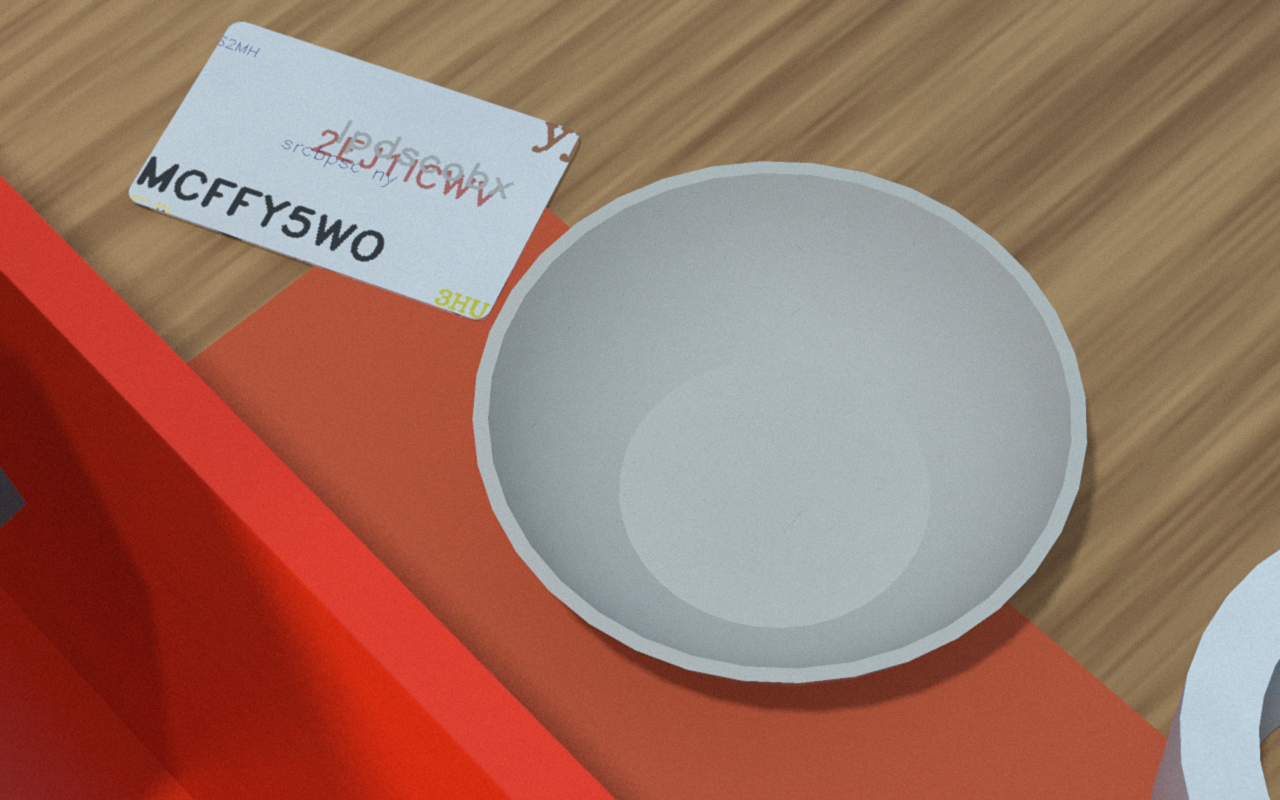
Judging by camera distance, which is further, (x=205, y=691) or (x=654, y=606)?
(x=654, y=606)

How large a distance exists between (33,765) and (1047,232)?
0.798 ft

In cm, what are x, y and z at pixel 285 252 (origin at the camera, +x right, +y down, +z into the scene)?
(-7.6, -3.2, 67.7)

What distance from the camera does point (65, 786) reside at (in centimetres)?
60.7

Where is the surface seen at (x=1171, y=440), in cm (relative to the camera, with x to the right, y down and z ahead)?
(11.1, 0.8, 65.3)

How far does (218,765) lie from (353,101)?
0.614 feet

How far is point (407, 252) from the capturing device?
26.63 inches

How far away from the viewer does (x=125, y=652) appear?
1.873 ft

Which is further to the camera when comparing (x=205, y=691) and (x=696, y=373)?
(x=696, y=373)

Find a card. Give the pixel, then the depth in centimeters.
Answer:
(356, 169), 68.8 centimeters

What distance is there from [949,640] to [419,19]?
0.212 metres

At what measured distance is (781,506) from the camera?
63.8cm

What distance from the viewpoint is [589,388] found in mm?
644

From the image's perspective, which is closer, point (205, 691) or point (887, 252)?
point (205, 691)

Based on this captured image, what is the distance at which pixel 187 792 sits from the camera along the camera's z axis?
606 mm

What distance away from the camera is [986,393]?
2.094ft

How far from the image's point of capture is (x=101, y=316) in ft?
1.525

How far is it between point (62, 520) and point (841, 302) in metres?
0.184
